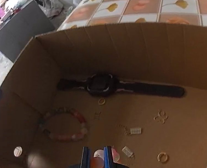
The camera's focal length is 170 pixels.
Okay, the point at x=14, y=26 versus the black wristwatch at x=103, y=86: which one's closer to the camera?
Between the black wristwatch at x=103, y=86 and the point at x=14, y=26, the nearer to the camera turns out to be the black wristwatch at x=103, y=86.
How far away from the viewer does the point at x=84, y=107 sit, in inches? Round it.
From the lens, the point at x=84, y=107 is about 11 inches away.
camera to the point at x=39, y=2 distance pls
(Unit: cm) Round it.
The point at x=39, y=2 lies at roughly 174 centimeters from the camera.
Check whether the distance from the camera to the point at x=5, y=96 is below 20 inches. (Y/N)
Y
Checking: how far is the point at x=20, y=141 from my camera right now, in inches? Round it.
The depth of the point at x=20, y=141 is 10 inches.
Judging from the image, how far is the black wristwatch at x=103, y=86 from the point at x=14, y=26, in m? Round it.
The segment joining the black wristwatch at x=103, y=86 and the point at x=14, y=26 has a length of 1.40 meters.
